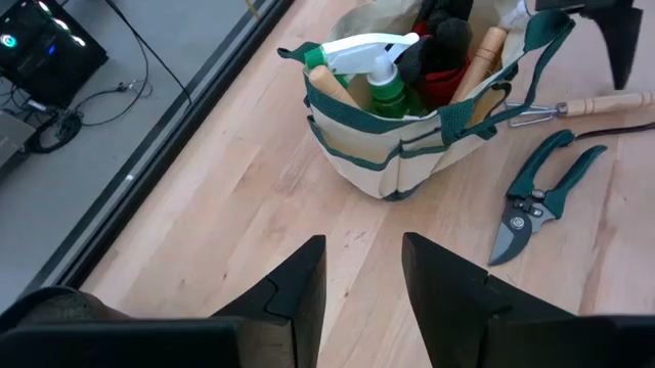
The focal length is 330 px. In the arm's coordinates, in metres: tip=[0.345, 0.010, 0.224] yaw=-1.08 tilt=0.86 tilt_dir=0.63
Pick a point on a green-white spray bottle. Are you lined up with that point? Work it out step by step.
Green-white spray bottle: at (353, 55)
Where the gripper would land if lowered vertically: (381, 325)
Error right in the image ≈ -0.005 m
Error up in the image ≈ 0.185 m
Image right, in the arm's axes = (cos(yaw), sin(yaw)) = (cos(-1.08), sin(-1.08)) = (0.471, -0.882)
Image up, in the arm's axes = (-sin(yaw), cos(yaw)) = (0.882, 0.471)
Move = error right × image right + error up × image up = -0.005 × (0.471, -0.882) + 0.185 × (0.882, 0.471) = (0.161, 0.092) m
Goal = tip + move = (0.345, 0.010) + (0.161, 0.092) = (0.506, 0.102) m
Length of the move = √(0.161² + 0.092²) = 0.185 m
Lined up (within 0.02 m)? 0.185 ≥ 0.02, so no
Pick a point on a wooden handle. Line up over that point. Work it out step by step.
Wooden handle: at (323, 81)
Where the gripper would land if lowered vertically: (381, 325)
Error right in the image ≈ -0.030 m
Error up in the image ≈ 0.165 m
Image right, in the arm's axes = (cos(yaw), sin(yaw)) = (cos(-1.08), sin(-1.08)) = (0.471, -0.882)
Image up, in the arm's axes = (-sin(yaw), cos(yaw)) = (0.882, 0.471)
Move = error right × image right + error up × image up = -0.030 × (0.471, -0.882) + 0.165 × (0.882, 0.471) = (0.131, 0.104) m
Goal = tip + move = (0.345, 0.010) + (0.131, 0.104) = (0.476, 0.114) m
Length of the move = √(0.131² + 0.104²) = 0.167 m
Already lined up (within 0.02 m)? 0.167 ≥ 0.02, so no
